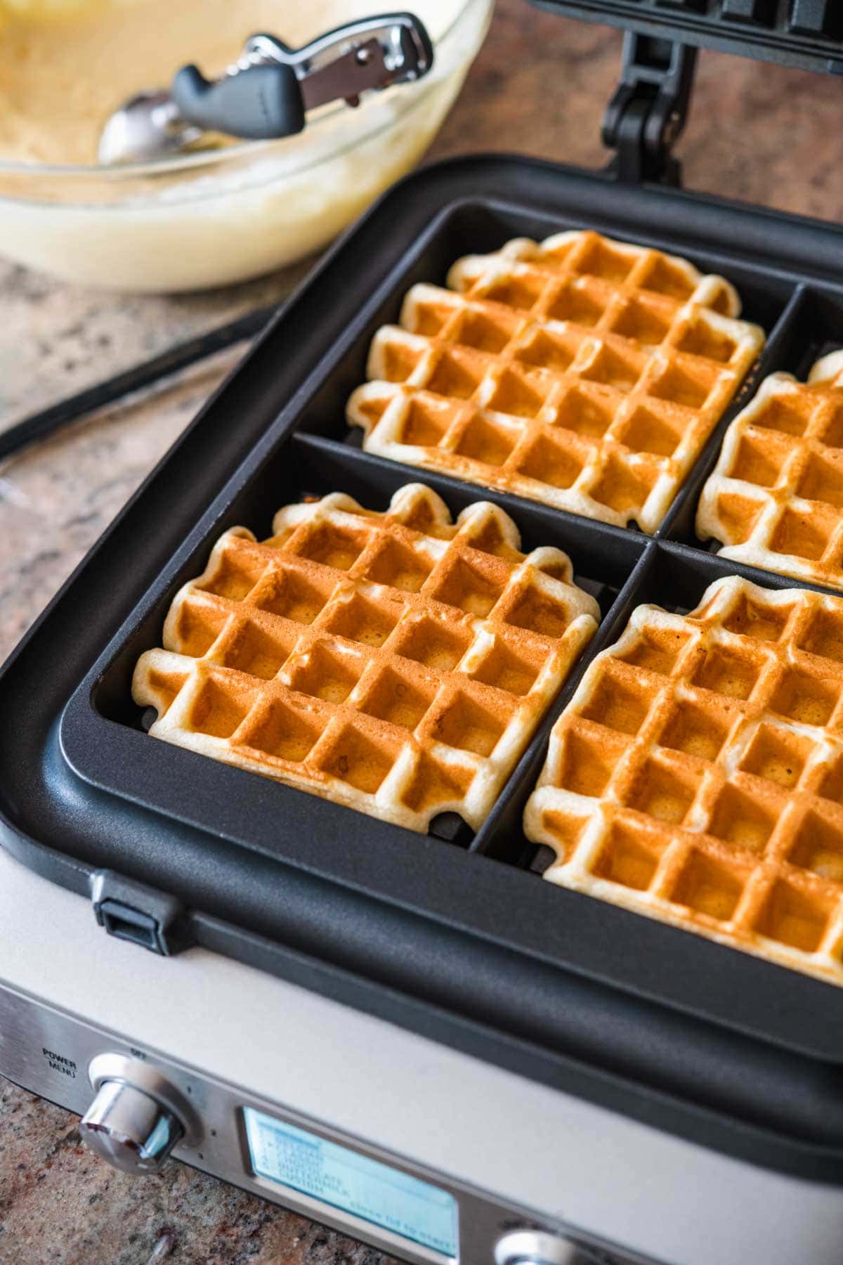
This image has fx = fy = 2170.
(1) Quick one: is the control knob at (x=134, y=1114) under 6.4 cm wide?
A: No
B: Yes
Solution: B
(2) Tell me the distance from the viewpoint to the golden brown waffle at (x=371, y=654).
A: 124.2 cm
B: 61.5 cm
Solution: B
(3) Give an estimate of the distance between the digital display screen at (x=352, y=1183) and the golden brown waffle at (x=371, y=654).
A: 14.6 cm
B: 8.8 cm
Solution: A
(4) How much does the golden brown waffle at (x=371, y=654) measure along its longest side?
A: 49.5 cm
B: 13.1 cm
C: 25.4 cm
D: 96.3 cm
Solution: B
